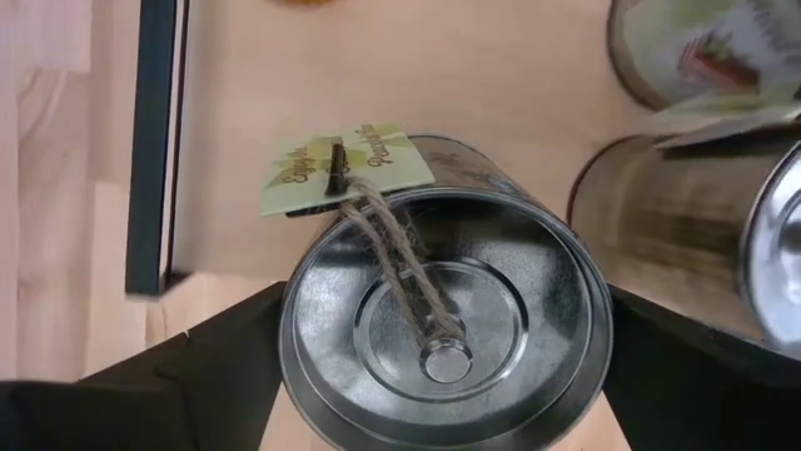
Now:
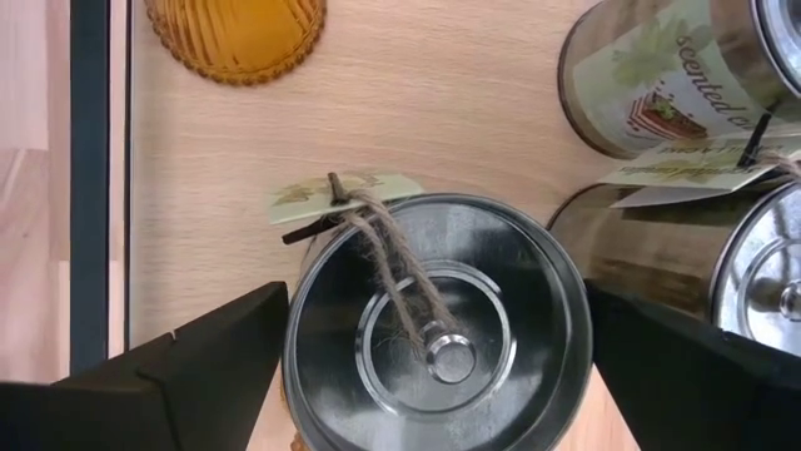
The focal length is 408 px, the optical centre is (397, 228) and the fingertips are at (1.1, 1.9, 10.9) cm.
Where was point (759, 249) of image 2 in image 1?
[798, 187]
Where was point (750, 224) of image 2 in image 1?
[792, 159]
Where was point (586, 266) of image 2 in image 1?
[616, 218]
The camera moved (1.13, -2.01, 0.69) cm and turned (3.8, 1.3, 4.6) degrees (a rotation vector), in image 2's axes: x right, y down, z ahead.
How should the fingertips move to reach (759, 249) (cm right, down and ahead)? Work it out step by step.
Match in image 1: (798, 187)
Lens distortion: small
Without the rotation = (798, 187) rotated by (-3.8, -1.3, -4.6) degrees = (774, 184)
Disparity in y = 184 - 249 = -65 px
Pixels from centre = 184 - 228 = -44 px
Depth = (focal length * move down - pixels from centre * move ahead) / disparity = (408 * (-2.01) - (-44) * 0.69) / (-65) = (-820.08 - (-30.36)) / (-65) = -789.72 / (-65) = 12.1 cm
Right of the camera ≈ 10.9 cm
Down from the camera ≈ 0.7 cm
Offset = (right, down, depth) - fingertips = (10.9, 0.7, 12.1) - (1.1, 1.9, 10.9) = (9.8, -1.2, 1.2) cm
Would the fingertips close on that exact spot? no
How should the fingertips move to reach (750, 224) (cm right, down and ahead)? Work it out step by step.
Match in image 1: (792, 159)
Lens distortion: small
Without the rotation = (792, 159) rotated by (-3.8, -1.3, -4.6) degrees = (765, 158)
Disparity in y = 158 - 224 = -66 px
Pixels from centre = 158 - 228 = -70 px
Depth = (focal length * move down - pixels from centre * move ahead) / disparity = (408 * (-2.01) - (-70) * 0.69) / (-66) = (-820.08 - (-48.3)) / (-66) = -771.78 / (-66) = 11.7 cm
Right of the camera ≈ 10.3 cm
Down from the camera ≈ -0.1 cm
Offset = (right, down, depth) - fingertips = (10.3, -0.1, 11.7) - (1.1, 1.9, 10.9) = (9.2, -2.0, 0.8) cm
Would the fingertips close on that exact spot? no
